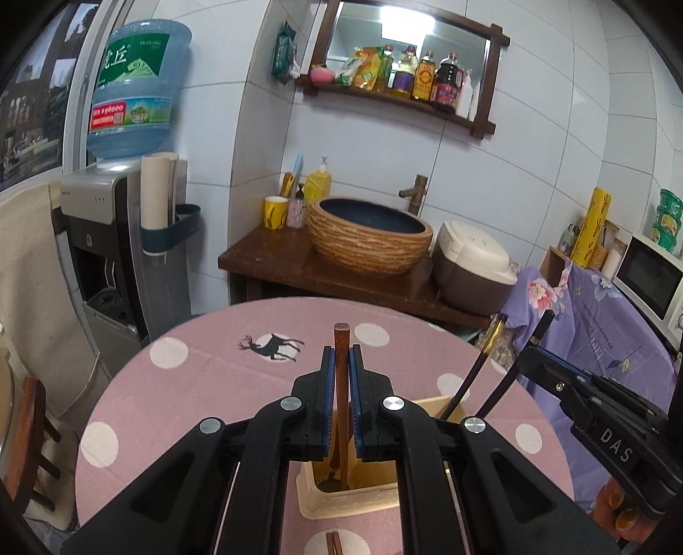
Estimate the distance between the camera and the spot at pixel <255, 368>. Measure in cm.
37.7 cm.
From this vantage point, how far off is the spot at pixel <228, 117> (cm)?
53.0 cm.
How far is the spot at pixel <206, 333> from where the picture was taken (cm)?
41.1 cm.
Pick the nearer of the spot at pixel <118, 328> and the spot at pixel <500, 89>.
The spot at pixel <118, 328>.
